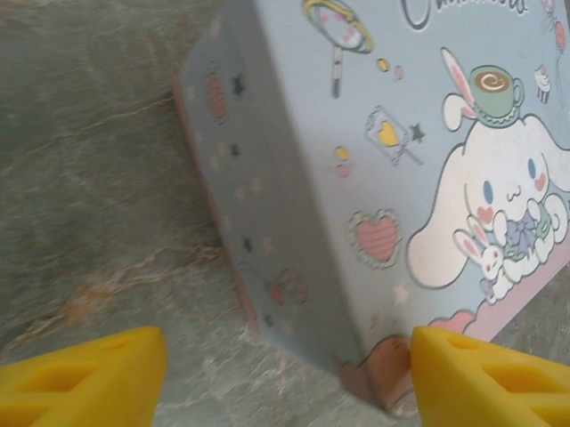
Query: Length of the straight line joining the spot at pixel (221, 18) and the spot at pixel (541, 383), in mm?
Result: Estimated: 110 millimeters.
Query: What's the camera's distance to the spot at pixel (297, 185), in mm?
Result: About 86 millimeters from the camera.
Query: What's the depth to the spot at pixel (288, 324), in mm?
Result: Close to 116 millimeters.
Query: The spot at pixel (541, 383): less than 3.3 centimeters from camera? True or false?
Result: false
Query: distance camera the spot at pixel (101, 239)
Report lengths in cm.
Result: That's 12.3 centimeters.
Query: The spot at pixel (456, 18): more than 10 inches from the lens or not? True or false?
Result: false
